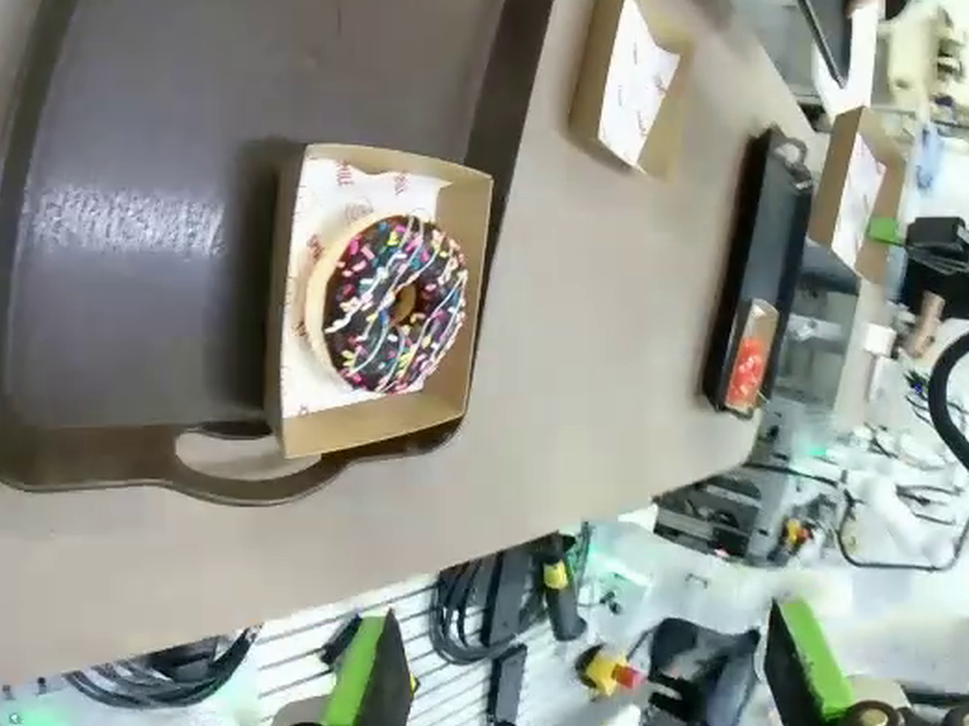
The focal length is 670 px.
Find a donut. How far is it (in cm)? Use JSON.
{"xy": [392, 301], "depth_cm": 31.6}
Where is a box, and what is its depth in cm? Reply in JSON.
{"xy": [314, 418], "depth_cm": 31.0}
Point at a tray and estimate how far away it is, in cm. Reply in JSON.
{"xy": [182, 71], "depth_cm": 22.4}
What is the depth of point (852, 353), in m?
2.34
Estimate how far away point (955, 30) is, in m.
3.45
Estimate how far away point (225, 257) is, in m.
0.27
